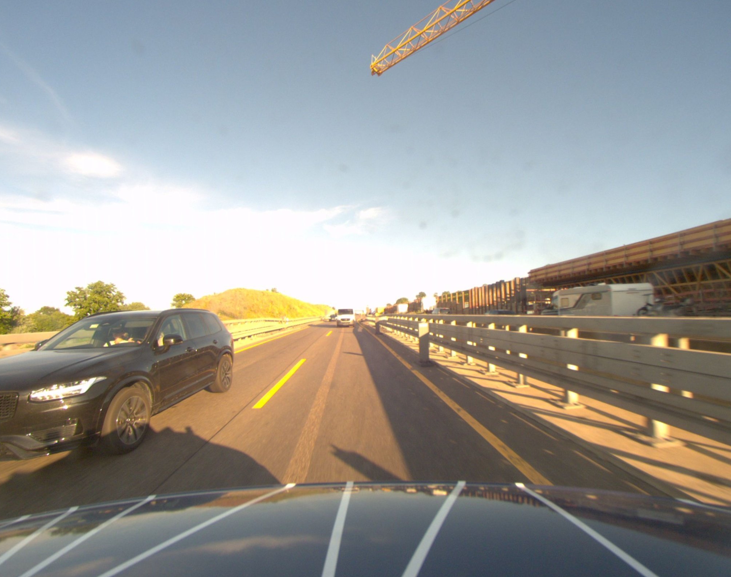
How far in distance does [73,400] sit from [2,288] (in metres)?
111

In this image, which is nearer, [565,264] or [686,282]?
[686,282]

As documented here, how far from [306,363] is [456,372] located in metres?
5.07

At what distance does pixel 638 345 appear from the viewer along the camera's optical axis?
359cm

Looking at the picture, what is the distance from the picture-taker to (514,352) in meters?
5.98

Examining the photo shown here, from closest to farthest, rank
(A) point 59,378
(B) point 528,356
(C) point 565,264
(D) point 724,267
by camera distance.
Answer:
(A) point 59,378 → (B) point 528,356 → (D) point 724,267 → (C) point 565,264

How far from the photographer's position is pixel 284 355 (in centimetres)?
1341

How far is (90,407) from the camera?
10.5 feet

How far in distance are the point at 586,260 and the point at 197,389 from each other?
100.0 feet

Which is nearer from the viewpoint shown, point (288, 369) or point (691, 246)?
point (288, 369)

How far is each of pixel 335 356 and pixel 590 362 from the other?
960 cm

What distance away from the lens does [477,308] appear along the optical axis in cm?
4943

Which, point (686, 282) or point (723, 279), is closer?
point (723, 279)

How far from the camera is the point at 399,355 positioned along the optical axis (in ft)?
41.1

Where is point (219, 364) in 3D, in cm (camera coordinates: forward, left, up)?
(626, 288, -151)

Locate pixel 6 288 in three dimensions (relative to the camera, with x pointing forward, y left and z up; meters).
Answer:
(76.28, 86.95, -0.06)

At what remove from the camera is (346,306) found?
36.8 m

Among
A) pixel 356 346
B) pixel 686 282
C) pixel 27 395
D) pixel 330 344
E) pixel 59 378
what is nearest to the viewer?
pixel 27 395

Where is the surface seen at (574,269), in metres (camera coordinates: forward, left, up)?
(28.88, -17.50, 1.49)

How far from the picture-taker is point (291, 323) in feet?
119

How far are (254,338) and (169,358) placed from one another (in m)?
17.5

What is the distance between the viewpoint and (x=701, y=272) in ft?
68.2

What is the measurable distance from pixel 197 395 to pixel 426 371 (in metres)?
5.77
